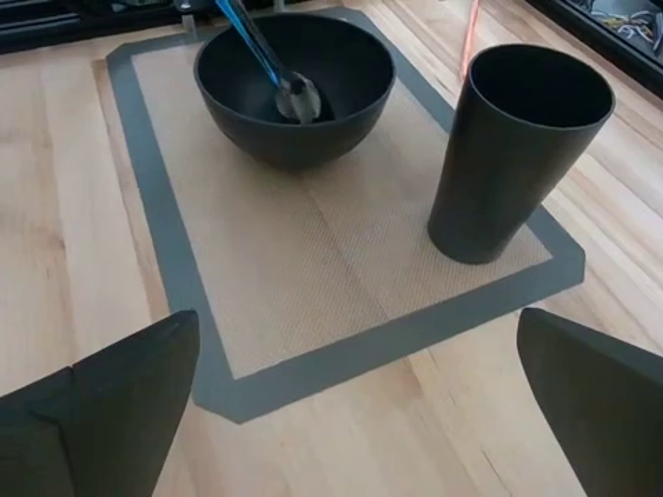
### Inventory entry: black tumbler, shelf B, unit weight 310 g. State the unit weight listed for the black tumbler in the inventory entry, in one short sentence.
The listed unit weight is 310 g.

### distance from camera to the blue handle at (247, 39) (cm)?
35.8 centimeters from the camera.

### What's the depth of the bowl at (293, 147) in this frame (cm)?
Roughly 30.9 centimeters from the viewpoint.

### How much depth separates the point at (549, 409) from the point at (322, 274) (cm)?
The gap is 22.0 centimeters.

### Which object, the point at (35, 401) or the cup at (514, 149), has more distance to the camera?
That's the cup at (514, 149).

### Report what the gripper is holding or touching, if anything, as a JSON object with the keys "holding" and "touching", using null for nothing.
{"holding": null, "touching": null}

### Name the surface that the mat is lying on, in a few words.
A light wooden tabletop

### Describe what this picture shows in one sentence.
An open gripper is over a wooden surface where a black bowl with a spoon in it and a tall black cup sit on a beige mat with a grey border.

